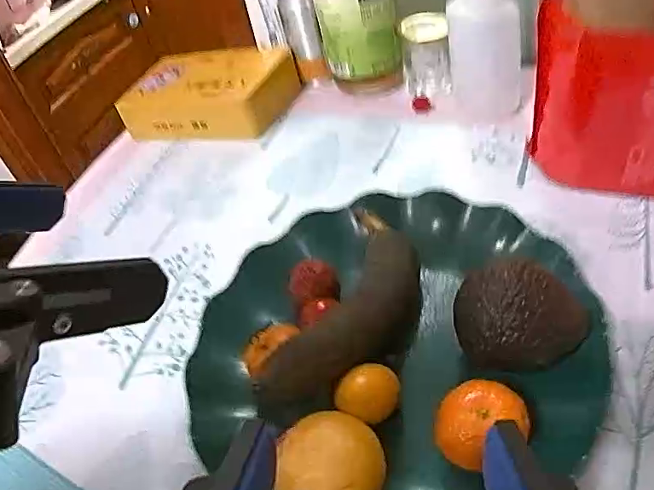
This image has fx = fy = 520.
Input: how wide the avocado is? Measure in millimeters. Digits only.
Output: 64
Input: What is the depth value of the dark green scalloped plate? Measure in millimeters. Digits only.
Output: 257
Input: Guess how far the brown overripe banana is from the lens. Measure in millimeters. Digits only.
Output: 276
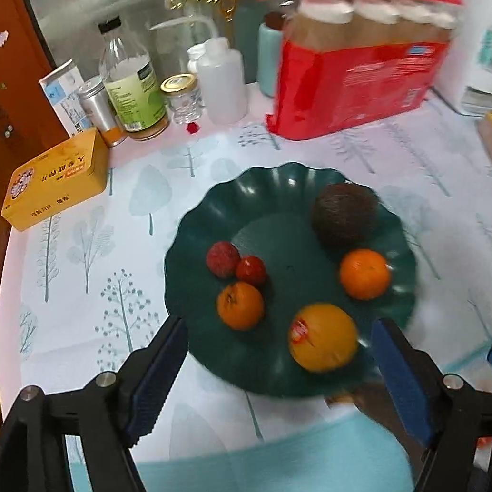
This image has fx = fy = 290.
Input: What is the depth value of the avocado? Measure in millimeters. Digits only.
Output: 259
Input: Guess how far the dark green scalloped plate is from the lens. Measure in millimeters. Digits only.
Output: 296
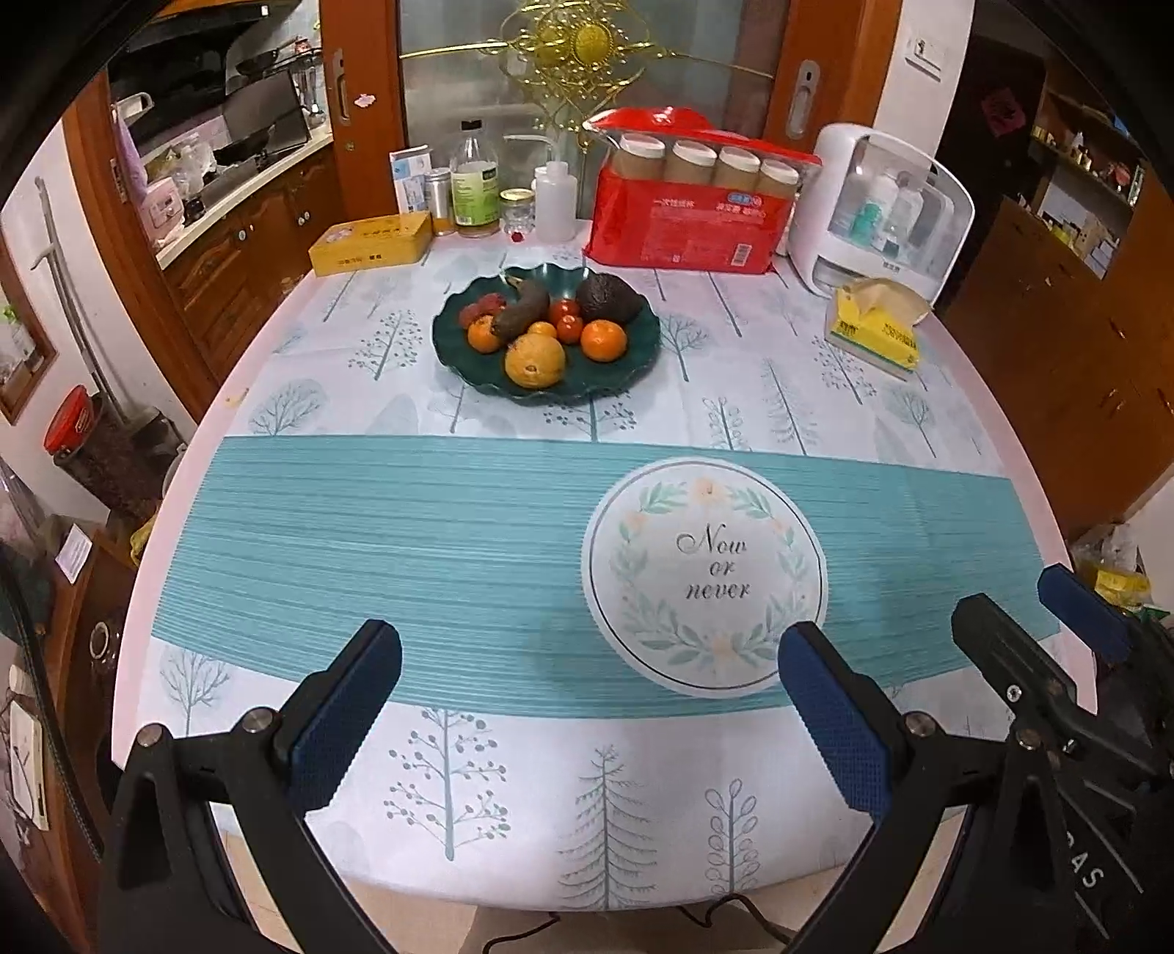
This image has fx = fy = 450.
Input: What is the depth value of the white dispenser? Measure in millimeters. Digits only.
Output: 496
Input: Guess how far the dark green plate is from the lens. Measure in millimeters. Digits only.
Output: 436
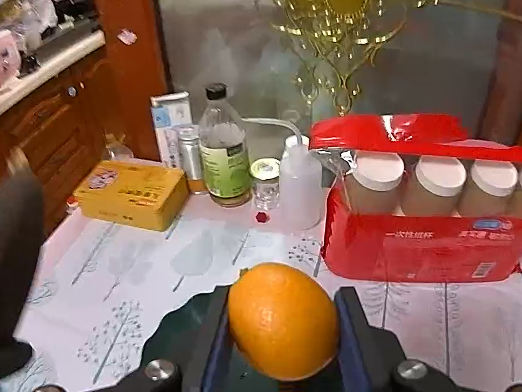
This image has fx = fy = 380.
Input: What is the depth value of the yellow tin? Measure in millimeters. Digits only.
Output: 577
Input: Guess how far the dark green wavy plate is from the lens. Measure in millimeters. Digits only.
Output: 427
